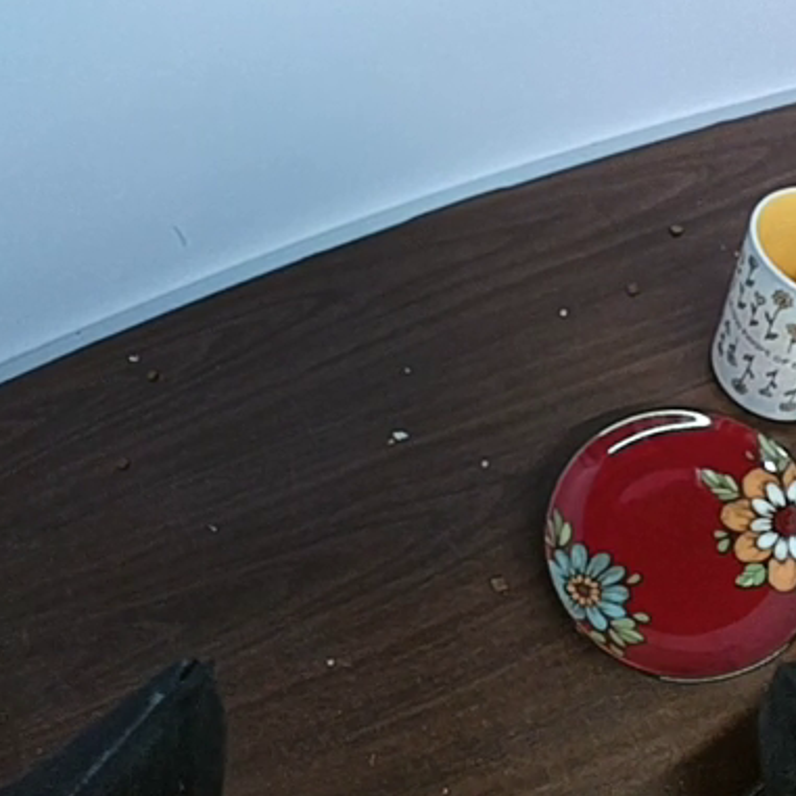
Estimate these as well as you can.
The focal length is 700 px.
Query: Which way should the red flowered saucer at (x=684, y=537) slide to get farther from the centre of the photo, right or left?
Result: right
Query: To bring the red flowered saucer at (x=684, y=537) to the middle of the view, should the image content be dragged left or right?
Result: left
